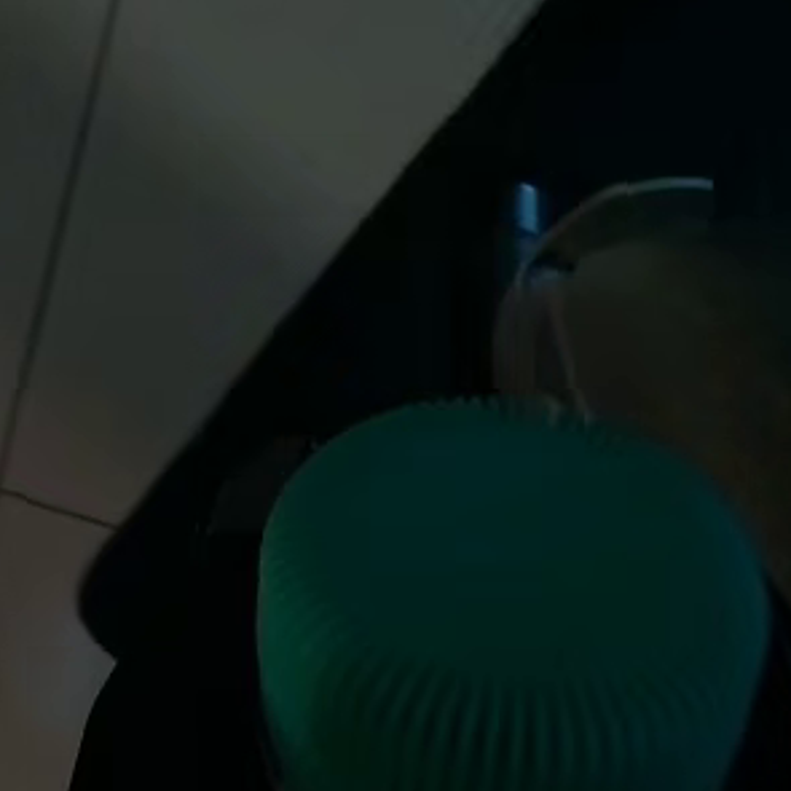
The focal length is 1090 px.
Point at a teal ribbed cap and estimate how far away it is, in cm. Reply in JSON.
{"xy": [516, 607], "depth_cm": 6.4}
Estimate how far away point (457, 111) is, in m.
0.615
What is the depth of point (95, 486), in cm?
68.7
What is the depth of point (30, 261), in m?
0.653
